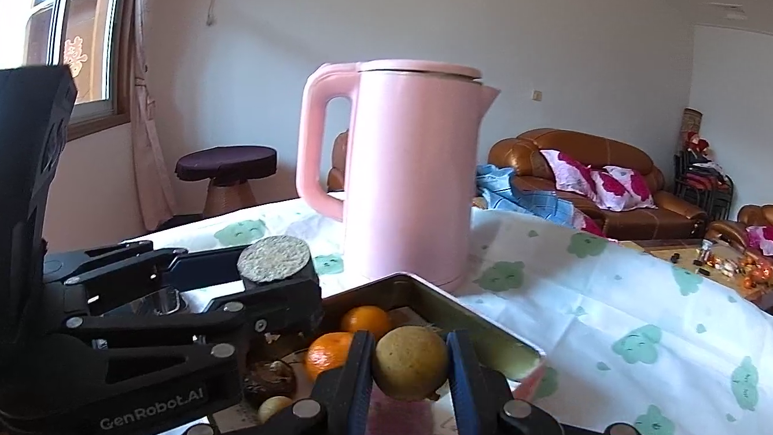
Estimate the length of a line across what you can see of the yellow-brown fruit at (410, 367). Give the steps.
True size ≈ 2.4 cm
Edges: (410, 325), (410, 401)
Apparent size = 401 − 325 = 76 px
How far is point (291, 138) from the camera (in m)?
2.234
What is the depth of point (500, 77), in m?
2.489
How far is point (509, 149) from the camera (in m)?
2.492
